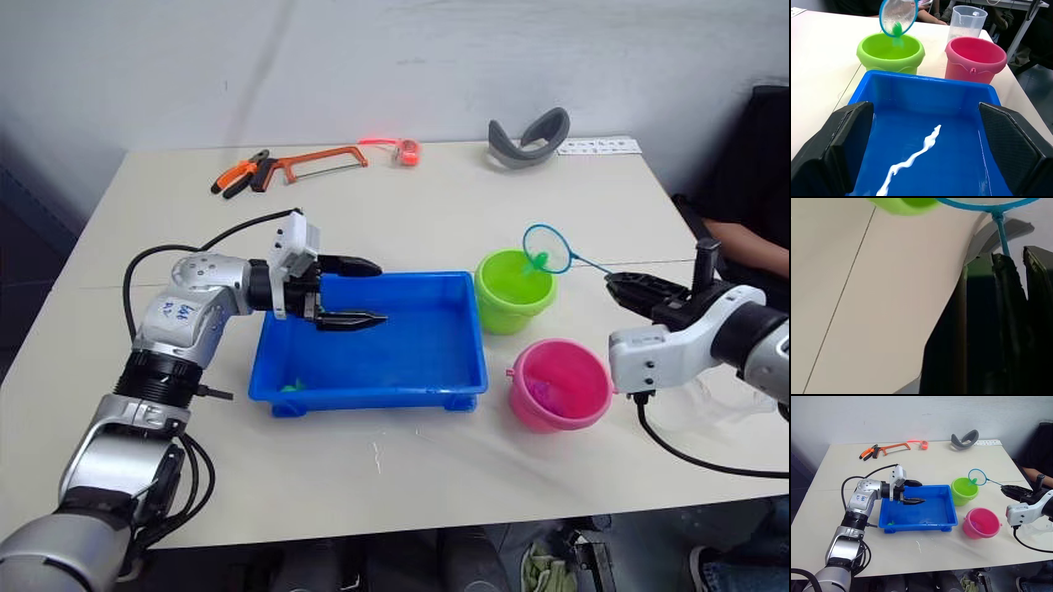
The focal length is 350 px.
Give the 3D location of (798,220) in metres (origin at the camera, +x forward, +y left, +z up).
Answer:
(0.289, 0.095, 0.060)

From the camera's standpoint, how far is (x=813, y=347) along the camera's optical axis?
40.9 centimetres

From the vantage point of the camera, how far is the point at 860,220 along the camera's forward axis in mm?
350

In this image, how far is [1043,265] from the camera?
0.07 m

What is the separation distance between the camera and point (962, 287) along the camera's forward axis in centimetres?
7.3

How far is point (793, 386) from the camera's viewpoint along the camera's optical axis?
0.42 m

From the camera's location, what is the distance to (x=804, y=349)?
15.60 inches

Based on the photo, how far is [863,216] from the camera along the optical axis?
35.0 centimetres

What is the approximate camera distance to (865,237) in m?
0.37

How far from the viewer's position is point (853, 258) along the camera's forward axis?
37.5 centimetres

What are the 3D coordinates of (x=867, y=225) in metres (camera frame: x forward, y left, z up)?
(0.362, 0.054, 0.071)
